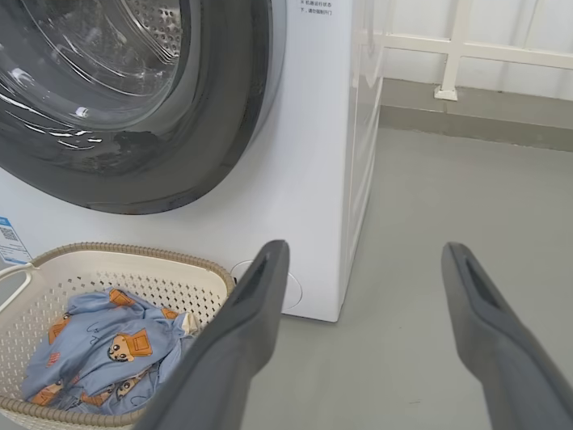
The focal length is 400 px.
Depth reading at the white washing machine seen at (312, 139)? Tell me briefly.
It's roughly 40.2 cm from the lens.
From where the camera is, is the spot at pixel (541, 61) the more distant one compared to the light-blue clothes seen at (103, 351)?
Yes.
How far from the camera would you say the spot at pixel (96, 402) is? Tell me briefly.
Somewhere near 49.6 cm.
